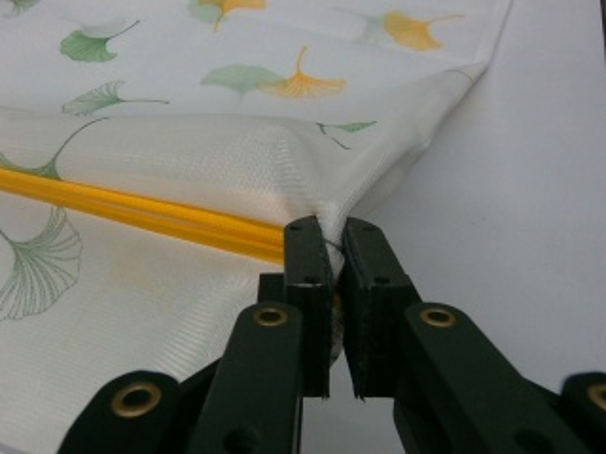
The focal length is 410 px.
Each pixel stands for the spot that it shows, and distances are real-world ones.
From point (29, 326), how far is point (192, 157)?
4.18 inches

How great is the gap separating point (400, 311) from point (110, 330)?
129 mm

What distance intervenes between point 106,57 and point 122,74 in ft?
0.09

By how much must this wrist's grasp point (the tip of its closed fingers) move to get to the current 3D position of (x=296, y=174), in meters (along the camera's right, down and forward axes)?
(-0.008, -0.021, 0.001)

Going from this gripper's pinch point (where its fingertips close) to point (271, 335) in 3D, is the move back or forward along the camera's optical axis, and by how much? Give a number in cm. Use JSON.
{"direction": "back", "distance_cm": 4.6}

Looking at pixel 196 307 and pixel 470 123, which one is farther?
pixel 470 123

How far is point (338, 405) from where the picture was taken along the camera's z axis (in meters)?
0.15

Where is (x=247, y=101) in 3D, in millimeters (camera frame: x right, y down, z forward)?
(-34, -76, 247)

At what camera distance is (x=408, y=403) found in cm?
7.3

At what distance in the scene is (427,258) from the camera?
181mm

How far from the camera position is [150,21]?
0.30 meters

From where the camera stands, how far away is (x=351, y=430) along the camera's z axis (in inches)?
5.59

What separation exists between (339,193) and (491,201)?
11.6cm

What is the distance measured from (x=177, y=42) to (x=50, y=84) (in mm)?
88

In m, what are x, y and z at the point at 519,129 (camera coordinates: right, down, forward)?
(0.118, -0.053, 0.227)

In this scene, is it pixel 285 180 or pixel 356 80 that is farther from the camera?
pixel 356 80

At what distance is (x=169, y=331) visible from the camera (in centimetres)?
15.3

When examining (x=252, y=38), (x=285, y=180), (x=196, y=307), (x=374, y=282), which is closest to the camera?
(x=374, y=282)

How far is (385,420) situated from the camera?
0.14 meters

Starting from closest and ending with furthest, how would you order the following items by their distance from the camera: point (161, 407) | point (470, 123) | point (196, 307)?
1. point (161, 407)
2. point (196, 307)
3. point (470, 123)

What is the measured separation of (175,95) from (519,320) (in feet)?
0.73

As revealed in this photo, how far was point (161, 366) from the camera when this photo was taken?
143mm

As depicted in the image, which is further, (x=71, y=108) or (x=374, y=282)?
(x=71, y=108)

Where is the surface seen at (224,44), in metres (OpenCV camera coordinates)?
(-0.054, -0.127, 0.283)

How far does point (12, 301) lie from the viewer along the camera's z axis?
17.2cm

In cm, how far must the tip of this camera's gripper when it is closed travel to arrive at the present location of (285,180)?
2.2

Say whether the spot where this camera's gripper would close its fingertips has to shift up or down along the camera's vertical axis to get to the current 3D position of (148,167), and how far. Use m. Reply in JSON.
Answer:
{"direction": "up", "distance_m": 0.027}
